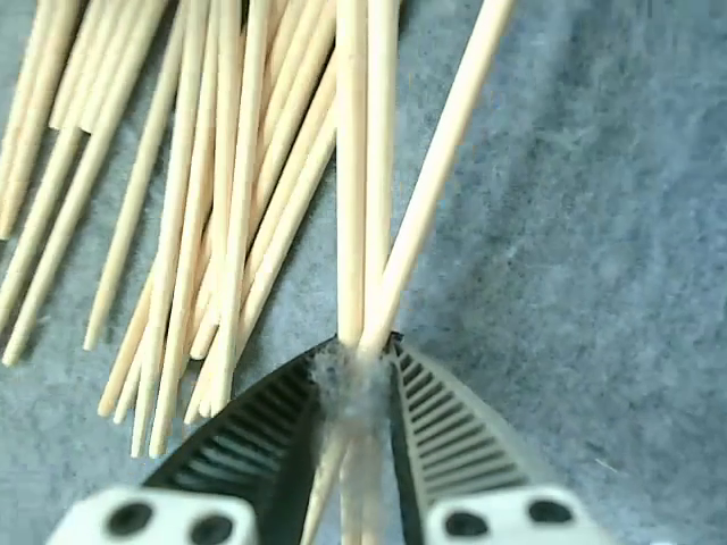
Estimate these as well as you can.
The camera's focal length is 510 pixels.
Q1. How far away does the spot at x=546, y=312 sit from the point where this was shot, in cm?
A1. Approximately 16.5 cm.

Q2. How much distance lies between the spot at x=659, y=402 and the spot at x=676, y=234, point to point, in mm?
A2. Straight line: 55 mm.

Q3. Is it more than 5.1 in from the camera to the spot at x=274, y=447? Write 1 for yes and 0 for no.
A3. 0

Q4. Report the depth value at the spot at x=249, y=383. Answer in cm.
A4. I'd estimate 19.9 cm.

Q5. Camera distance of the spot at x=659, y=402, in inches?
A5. Approximately 6.5 in.

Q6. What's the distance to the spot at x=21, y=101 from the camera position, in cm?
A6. About 17.5 cm from the camera.

